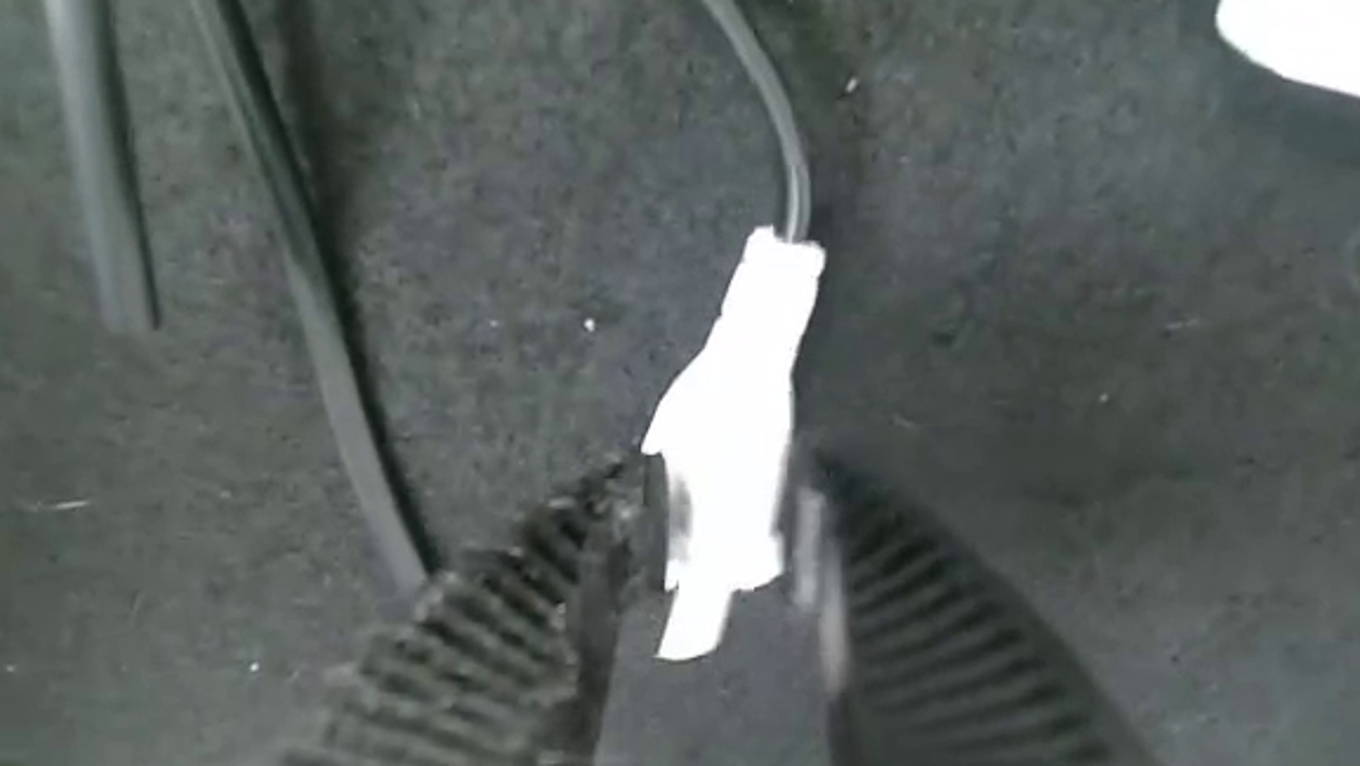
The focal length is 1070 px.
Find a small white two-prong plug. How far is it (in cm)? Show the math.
Position in the image: (736, 427)
Edge pixels: (691, 659), (750, 234)
Span in pixels = sqrt((750 - 691)**2 + (659 - 234)**2) = 429 px
Real span ~ 5.3 cm
Depth = focal length * real span / span in pixels = 1070 * 5.3 / 429 = 13.2 cm
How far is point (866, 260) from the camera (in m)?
0.125
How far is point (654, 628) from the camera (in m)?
0.149
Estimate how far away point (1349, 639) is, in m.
0.146
